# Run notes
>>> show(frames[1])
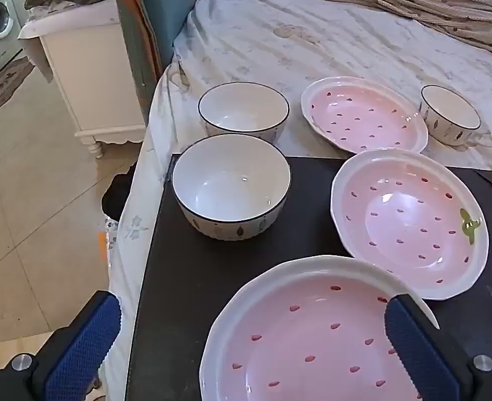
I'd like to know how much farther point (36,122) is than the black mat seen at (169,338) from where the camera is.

It's 100.9 cm deeper.

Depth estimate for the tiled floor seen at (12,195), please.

Close to 97.7 cm.

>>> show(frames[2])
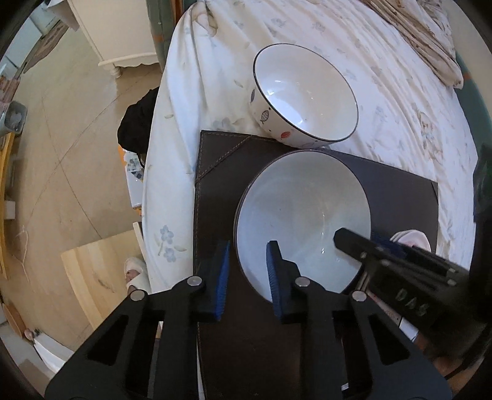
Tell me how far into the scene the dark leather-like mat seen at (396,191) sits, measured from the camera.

22.5 cm or so.

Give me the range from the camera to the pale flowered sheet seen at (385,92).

I'd estimate 24.2 cm.

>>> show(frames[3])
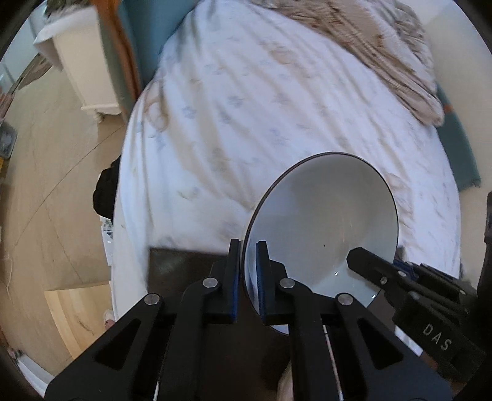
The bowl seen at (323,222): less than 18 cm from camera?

Yes

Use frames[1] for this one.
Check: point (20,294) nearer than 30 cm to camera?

No

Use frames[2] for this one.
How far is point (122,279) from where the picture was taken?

That's 40.5 cm.

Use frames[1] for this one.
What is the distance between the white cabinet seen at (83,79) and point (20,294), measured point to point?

Approximately 67.5 cm.

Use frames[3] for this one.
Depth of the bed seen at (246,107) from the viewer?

Estimated at 26.6 cm.

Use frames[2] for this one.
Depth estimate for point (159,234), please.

Roughly 16.3 cm from the viewpoint.

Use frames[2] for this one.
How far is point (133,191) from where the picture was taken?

Roughly 41.6 cm from the viewpoint.

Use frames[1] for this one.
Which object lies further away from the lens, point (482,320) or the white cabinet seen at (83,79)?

That would be the white cabinet seen at (83,79).

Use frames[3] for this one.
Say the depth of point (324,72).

Approximately 37.4 cm.

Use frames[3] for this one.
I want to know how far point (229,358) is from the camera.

Its depth is about 17.3 cm.

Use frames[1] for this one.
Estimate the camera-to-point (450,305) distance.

That's 26.0 cm.

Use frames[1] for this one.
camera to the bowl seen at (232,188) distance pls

Maybe 32.7 cm.

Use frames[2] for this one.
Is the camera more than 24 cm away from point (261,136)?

No

